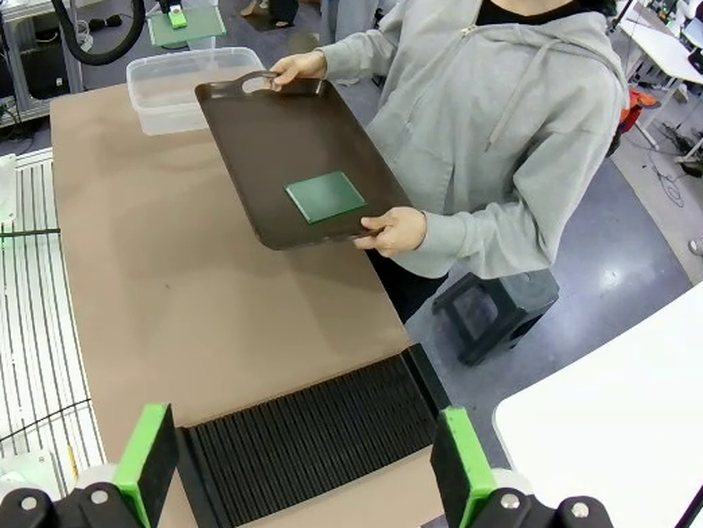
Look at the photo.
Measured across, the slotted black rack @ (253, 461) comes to 0.18 m.
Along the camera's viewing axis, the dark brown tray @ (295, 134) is 0.87 m out.
